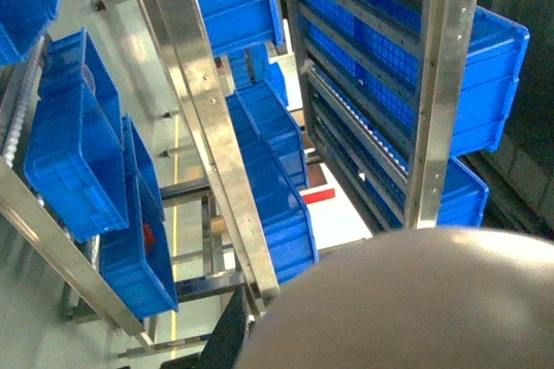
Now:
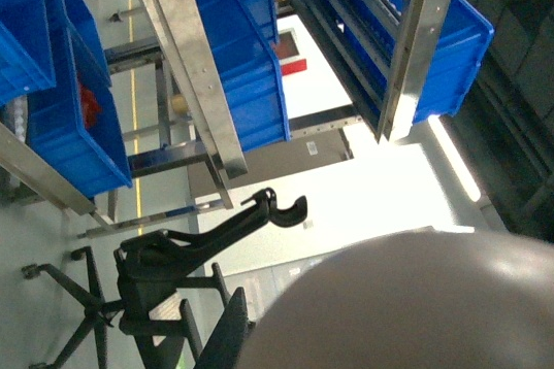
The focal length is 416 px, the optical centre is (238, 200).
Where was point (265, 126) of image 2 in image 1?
[298, 262]
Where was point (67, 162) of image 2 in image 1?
[127, 288]
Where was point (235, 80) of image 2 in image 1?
[274, 226]
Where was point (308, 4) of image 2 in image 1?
[334, 156]
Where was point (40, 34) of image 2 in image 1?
[120, 185]
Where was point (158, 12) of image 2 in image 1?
[217, 180]
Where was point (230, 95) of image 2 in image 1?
[269, 237]
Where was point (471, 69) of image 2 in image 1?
[476, 217]
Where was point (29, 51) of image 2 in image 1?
[110, 198]
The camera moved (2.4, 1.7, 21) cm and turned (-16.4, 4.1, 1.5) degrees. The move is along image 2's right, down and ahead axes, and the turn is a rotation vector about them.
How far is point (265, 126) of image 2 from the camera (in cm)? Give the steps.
Same point in image 1: (298, 262)
Lens distortion: small
With the camera's turn undone = (298, 262) rotated by (16.4, -4.1, -1.5) degrees = (268, 141)
Disparity in y = 141 - 126 = 15 px
Pixels from centre = 141 - 200 = -59 px
Depth = (focal length * move down - pixels from centre * move ahead) / disparity = (416 * 1.7 - (-59) * 21) / 15 = (707.2 - (-1239)) / 15 = 1946.2 / 15 = 129.7 cm
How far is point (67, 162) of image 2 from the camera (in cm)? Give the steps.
Same point in image 1: (127, 288)
Lens distortion: small
With the camera's turn undone = (127, 288) rotated by (16.4, -4.1, -1.5) degrees = (98, 171)
Disparity in x = 98 - 67 = 31 px
Pixels from centre = 98 - 238 = -140 px
Depth = (focal length * move right - pixels from centre * move ahead) / disparity = (416 * 2.4 - (-140) * 21) / 31 = (998.4 - (-2940)) / 31 = 3938.4 / 31 = 127.0 cm
